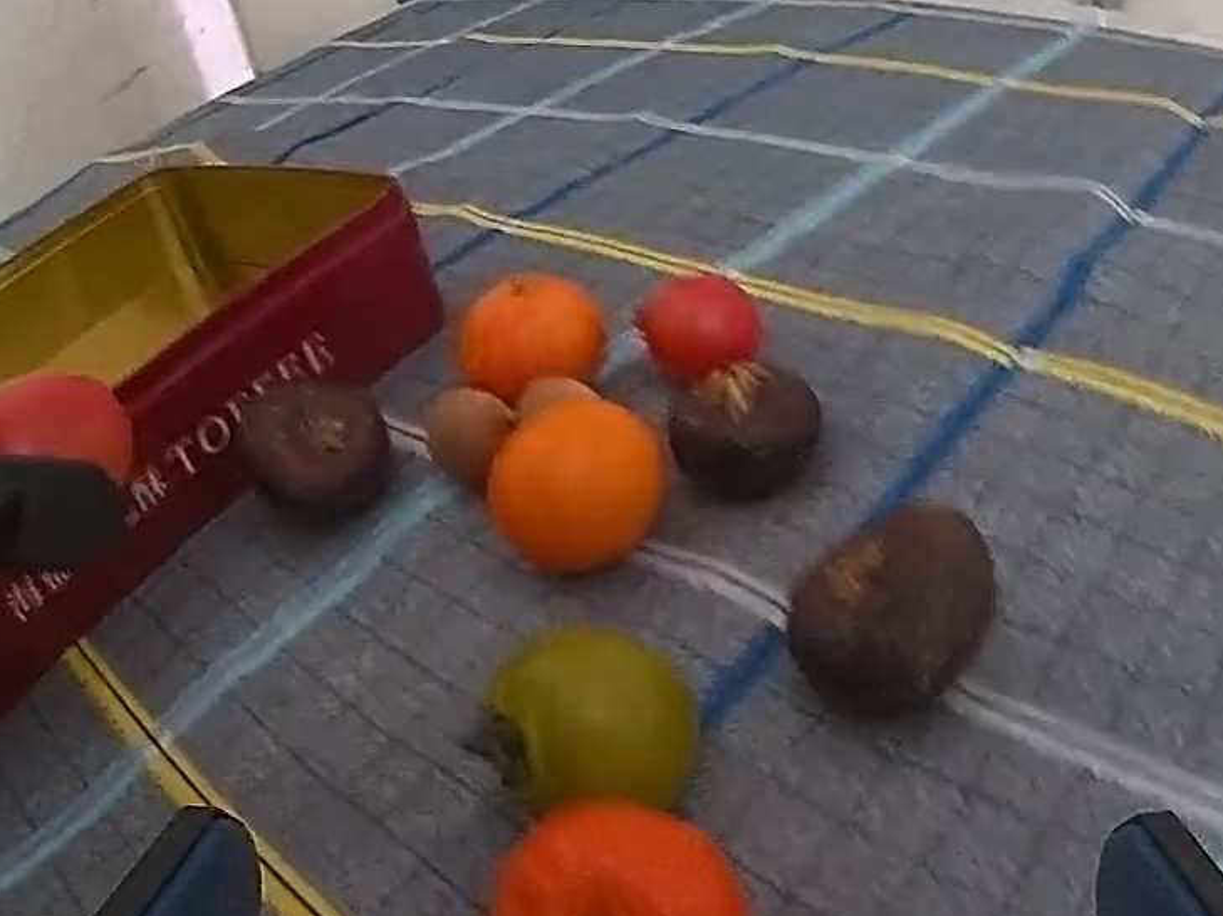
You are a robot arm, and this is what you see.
Which image half, left or right, should the arm drop a lid in so it shares a side with the dark brown round fruit located at [889, 619]?
Answer: right
If this photo were placed immediately to the left of another photo, would the red tin tray located at [153, 292] be closer to the join than to this photo's outer edge?
Answer: no
